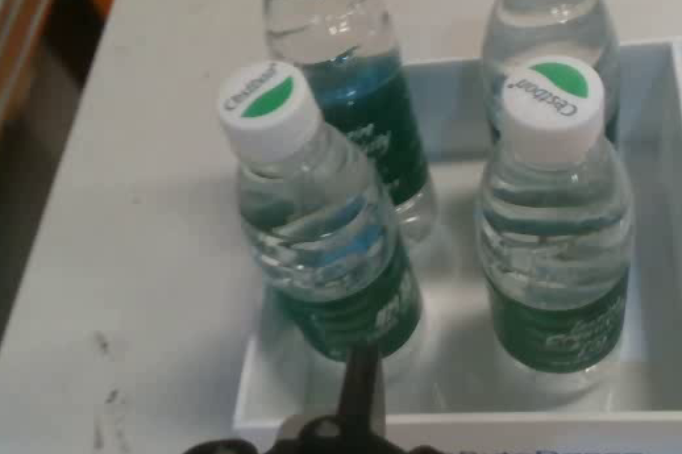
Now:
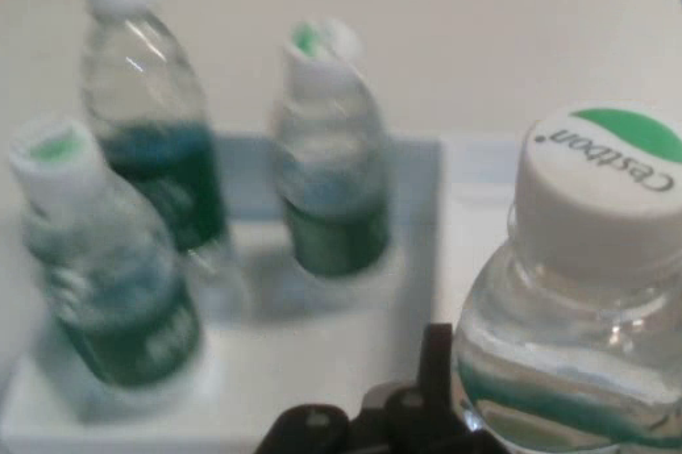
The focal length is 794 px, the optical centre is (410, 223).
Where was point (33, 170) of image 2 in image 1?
[245, 126]
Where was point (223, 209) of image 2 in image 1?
[422, 153]
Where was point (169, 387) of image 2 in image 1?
[394, 357]
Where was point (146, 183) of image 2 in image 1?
[344, 132]
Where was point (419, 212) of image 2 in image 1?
[641, 131]
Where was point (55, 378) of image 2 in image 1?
[277, 356]
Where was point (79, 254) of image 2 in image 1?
[298, 219]
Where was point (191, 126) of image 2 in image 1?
[383, 59]
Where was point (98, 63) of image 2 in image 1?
[278, 0]
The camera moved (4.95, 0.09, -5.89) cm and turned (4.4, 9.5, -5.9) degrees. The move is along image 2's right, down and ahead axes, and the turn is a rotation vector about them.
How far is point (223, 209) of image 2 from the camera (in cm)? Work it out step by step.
Same point in image 1: (422, 153)
Lens distortion: small
With the camera's turn undone = (422, 153) rotated by (-4.4, -9.5, 5.9) degrees = (294, 209)
Parallax in x = 294 - 223 = 71 px
Pixels from centre = 294 - 410 = -116 px
Depth = (focal length * move right - pixels from centre * move ahead) / parallax = (794 * 4.95 - (-116) * (-5.89)) / 71 = (3930.3 - 683.24) / 71 = 3247.06 / 71 = 45.7 cm
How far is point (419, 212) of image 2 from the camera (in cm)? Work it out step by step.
Same point in image 1: (641, 131)
Lens distortion: small
With the camera's turn undone = (641, 131) rotated by (-4.4, -9.5, 5.9) degrees = (508, 211)
Parallax in x = 508 - 419 = 89 px
Pixels from centre = 508 - 410 = 98 px
Depth = (focal length * move right - pixels from centre * move ahead) / parallax = (794 * 4.95 - 98 * (-5.89)) / 89 = (3930.3 - (-577.22)) / 89 = 4507.52 / 89 = 50.6 cm
